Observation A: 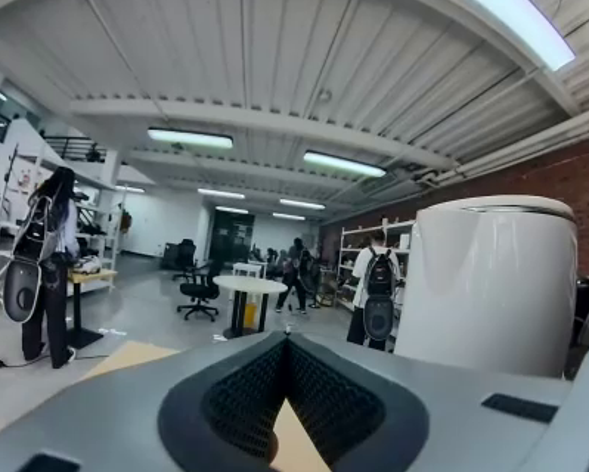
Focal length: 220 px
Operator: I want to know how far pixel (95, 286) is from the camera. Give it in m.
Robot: 3.0 m
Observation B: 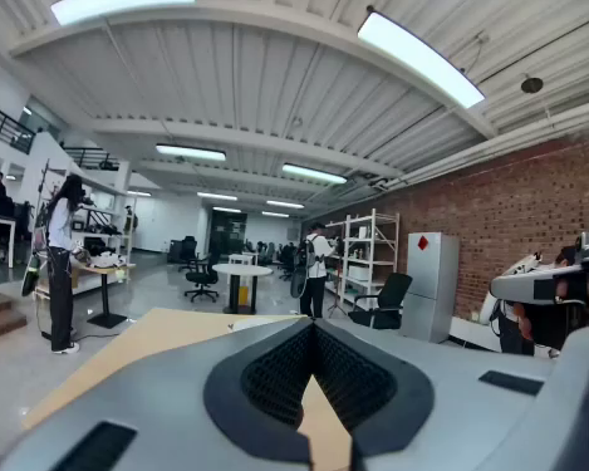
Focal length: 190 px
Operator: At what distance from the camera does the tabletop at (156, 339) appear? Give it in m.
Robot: 0.7 m
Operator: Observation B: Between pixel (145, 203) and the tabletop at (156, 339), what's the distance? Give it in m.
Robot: 6.1 m
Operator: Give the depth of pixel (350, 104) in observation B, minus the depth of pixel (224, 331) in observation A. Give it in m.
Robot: -0.9 m
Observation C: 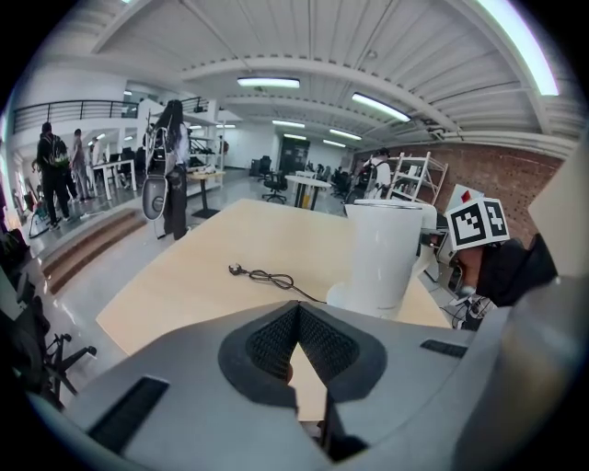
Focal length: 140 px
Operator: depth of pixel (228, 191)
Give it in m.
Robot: 3.7 m
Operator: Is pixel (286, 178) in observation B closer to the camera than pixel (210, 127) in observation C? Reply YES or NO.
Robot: NO
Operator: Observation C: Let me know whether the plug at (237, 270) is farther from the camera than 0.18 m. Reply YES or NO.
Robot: YES
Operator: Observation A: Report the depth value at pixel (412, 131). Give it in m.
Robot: 2.5 m
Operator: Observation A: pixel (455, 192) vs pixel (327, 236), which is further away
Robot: pixel (327, 236)
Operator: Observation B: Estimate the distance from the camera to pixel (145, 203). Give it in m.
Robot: 5.1 m
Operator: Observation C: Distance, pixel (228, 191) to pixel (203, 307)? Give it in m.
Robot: 4.1 m
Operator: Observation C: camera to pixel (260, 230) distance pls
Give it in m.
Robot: 0.6 m
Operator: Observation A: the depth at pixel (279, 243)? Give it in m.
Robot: 5.7 m
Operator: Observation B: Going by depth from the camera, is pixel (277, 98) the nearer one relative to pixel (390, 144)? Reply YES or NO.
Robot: YES
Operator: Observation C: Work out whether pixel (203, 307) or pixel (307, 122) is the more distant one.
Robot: pixel (307, 122)
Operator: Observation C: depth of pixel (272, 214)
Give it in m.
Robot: 0.8 m
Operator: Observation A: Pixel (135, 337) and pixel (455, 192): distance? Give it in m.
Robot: 4.8 m
